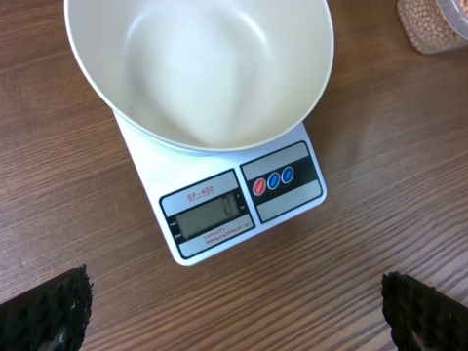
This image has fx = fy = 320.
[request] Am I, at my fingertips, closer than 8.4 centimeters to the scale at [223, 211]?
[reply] Nope.
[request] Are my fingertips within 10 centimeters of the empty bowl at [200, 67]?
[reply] Nope.
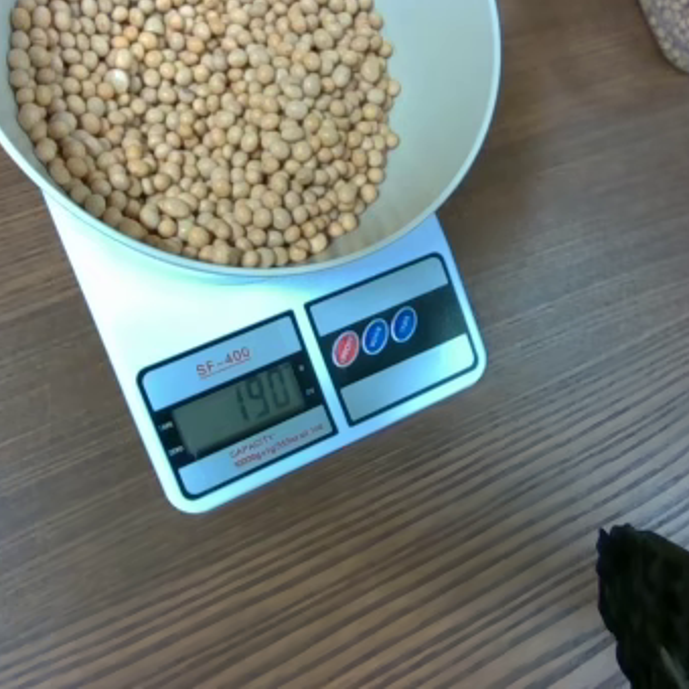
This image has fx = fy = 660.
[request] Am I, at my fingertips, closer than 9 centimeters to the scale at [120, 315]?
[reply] Nope.
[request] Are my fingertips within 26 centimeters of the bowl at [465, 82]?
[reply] Yep.
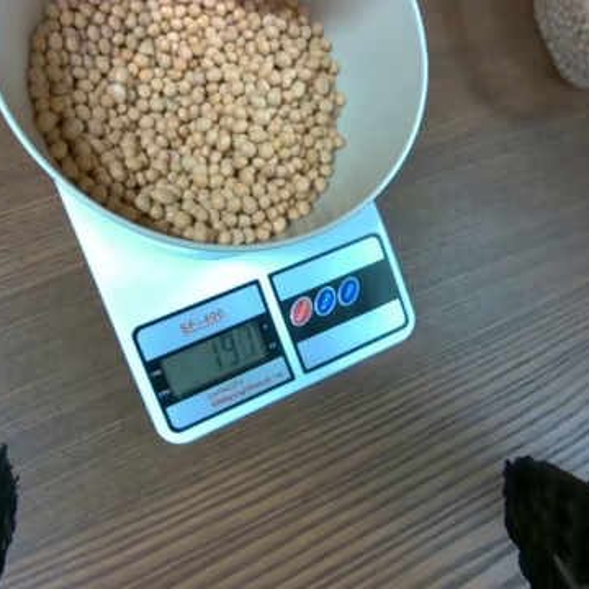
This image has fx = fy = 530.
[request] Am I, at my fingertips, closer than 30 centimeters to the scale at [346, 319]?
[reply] Yep.
